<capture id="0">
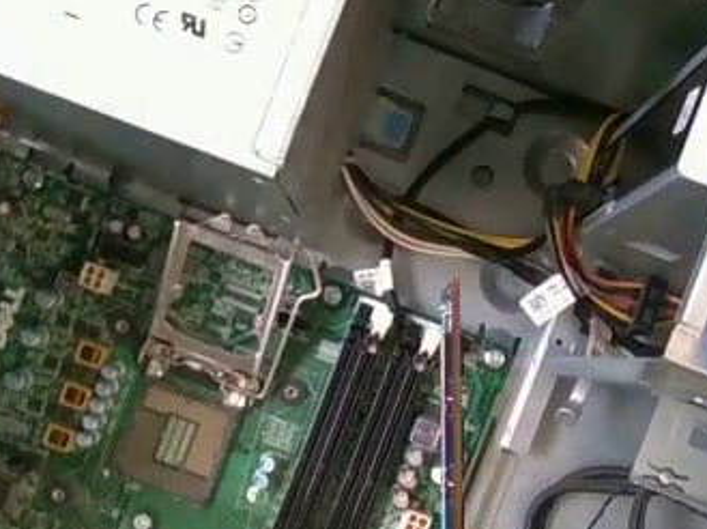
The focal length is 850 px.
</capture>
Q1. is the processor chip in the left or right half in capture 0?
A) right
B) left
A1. B) left

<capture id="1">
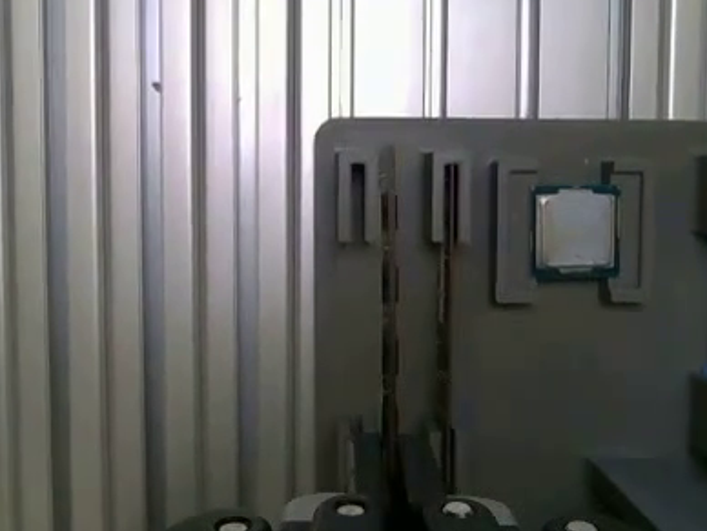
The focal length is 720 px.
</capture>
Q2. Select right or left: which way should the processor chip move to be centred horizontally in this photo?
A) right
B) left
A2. B) left

